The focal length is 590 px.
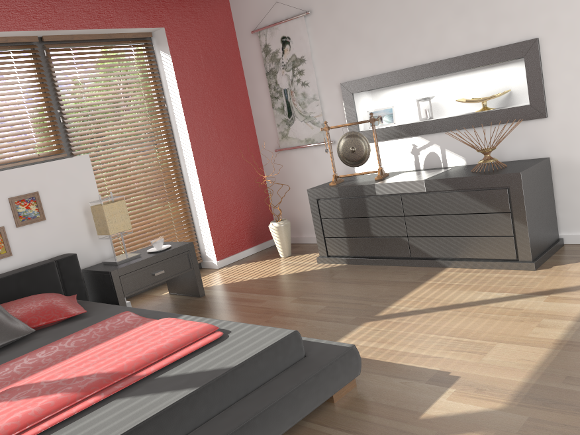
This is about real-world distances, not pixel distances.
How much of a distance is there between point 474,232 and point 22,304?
2754 mm

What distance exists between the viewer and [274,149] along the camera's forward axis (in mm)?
5531

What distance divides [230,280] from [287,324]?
136 centimetres

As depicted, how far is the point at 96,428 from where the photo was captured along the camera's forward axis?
6.38 ft

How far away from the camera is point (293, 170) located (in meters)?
5.44

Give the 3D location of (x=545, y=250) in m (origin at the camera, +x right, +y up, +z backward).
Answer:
(1.63, -0.21, -3.72)

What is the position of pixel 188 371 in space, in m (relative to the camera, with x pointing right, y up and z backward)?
(-0.39, -0.59, -2.27)

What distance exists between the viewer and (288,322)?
3495 mm

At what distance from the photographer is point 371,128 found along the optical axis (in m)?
4.82

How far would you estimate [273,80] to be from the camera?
5297 mm

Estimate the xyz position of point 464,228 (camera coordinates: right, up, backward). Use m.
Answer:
(1.13, -0.07, -3.80)

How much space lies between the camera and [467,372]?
8.08ft

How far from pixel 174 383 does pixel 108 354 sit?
456 mm

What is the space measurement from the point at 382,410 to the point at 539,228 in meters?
1.93

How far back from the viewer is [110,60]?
474cm

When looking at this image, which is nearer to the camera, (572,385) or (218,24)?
(572,385)

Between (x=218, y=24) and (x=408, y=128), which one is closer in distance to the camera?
(x=408, y=128)

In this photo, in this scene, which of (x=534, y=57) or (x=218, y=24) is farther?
(x=218, y=24)

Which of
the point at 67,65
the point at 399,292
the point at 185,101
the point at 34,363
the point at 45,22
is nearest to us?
the point at 34,363

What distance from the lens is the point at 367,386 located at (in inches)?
98.9

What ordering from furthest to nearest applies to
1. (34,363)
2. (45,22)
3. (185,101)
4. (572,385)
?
1. (185,101)
2. (45,22)
3. (34,363)
4. (572,385)

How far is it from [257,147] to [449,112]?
191cm

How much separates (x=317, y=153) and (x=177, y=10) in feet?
5.56
